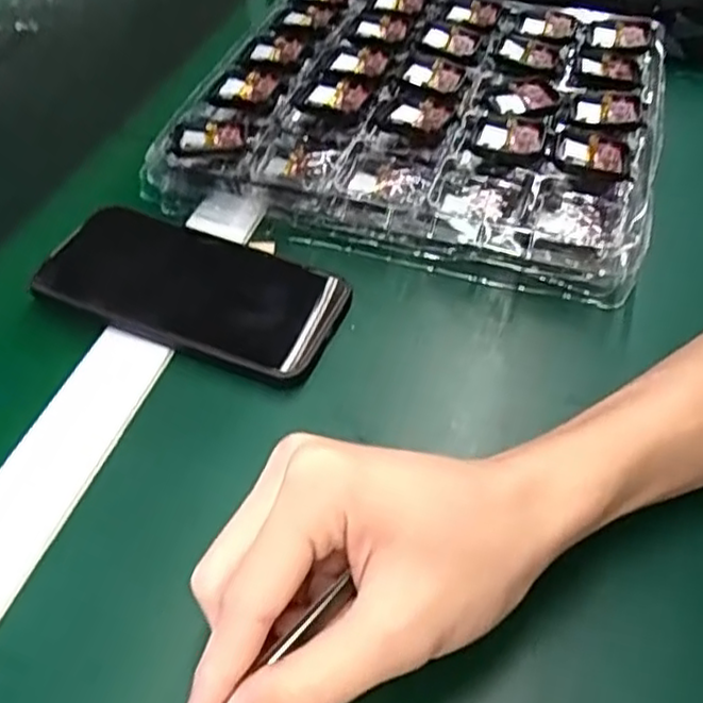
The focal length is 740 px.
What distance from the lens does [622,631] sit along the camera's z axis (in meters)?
0.29

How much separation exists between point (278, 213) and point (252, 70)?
117mm

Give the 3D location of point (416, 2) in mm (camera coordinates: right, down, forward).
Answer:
(48, -258, 548)

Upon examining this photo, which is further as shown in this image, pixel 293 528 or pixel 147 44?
pixel 147 44

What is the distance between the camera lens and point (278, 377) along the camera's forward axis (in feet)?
1.19

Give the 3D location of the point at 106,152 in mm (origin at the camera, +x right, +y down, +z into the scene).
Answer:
(-321, -261, 976)

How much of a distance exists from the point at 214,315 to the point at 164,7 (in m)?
0.88

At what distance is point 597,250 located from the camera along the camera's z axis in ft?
1.28

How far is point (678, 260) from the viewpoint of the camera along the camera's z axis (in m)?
0.77

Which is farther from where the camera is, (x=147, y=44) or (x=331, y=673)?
(x=147, y=44)

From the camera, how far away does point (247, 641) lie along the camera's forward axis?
0.770 feet

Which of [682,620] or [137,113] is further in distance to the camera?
[137,113]

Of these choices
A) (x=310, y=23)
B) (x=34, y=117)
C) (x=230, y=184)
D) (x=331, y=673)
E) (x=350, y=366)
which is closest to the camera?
(x=331, y=673)

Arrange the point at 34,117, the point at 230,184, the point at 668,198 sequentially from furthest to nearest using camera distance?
the point at 34,117
the point at 668,198
the point at 230,184

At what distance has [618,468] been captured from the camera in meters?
0.27

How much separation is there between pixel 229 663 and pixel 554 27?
465 millimetres

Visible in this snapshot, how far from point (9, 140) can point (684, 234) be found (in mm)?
744

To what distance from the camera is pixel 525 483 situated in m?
0.26

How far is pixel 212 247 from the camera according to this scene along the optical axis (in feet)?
1.38

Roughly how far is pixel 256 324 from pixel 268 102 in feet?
0.53

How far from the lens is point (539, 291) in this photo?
0.41m

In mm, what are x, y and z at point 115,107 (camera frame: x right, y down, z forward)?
(-315, -325, 993)

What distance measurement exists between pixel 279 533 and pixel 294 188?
24.3cm
